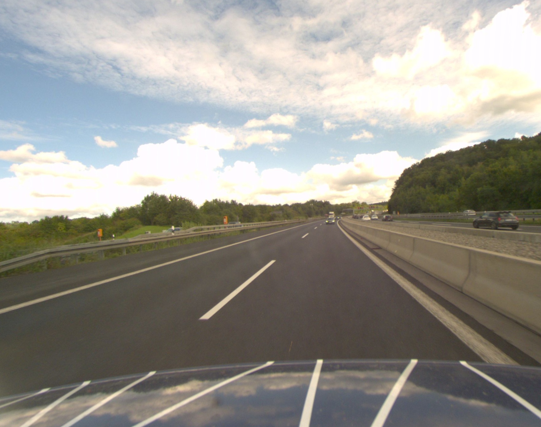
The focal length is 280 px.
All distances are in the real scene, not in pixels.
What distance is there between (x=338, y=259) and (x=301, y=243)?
7.34 m

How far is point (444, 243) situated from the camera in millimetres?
8224

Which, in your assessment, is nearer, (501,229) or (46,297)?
(46,297)

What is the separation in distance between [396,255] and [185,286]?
715 centimetres

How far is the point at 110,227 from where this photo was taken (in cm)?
8297

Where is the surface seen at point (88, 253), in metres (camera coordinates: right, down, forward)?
(-7.43, 1.72, 13.36)

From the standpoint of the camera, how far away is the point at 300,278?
24.9 ft

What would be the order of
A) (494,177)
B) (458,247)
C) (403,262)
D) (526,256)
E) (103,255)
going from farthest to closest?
(494,177)
(103,255)
(403,262)
(458,247)
(526,256)

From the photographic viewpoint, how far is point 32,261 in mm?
11180

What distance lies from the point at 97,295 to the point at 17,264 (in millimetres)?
5346

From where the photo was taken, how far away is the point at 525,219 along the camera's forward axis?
15117 mm

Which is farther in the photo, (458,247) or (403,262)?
(403,262)

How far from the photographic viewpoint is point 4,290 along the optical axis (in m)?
8.66

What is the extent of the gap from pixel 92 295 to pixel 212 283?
8.55 feet

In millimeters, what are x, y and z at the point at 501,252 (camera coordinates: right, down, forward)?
(5622, 939, 5866)

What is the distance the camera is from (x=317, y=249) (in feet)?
46.3

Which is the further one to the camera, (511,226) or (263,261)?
(511,226)

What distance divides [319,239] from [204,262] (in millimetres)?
10525

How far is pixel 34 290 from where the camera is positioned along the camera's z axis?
838cm

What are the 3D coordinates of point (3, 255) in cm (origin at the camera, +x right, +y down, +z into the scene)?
(-978, 161, 1250)

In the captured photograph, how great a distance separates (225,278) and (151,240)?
34.8 ft

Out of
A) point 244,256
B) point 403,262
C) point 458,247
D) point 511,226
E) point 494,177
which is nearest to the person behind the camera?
point 458,247

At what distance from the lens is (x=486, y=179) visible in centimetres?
6732
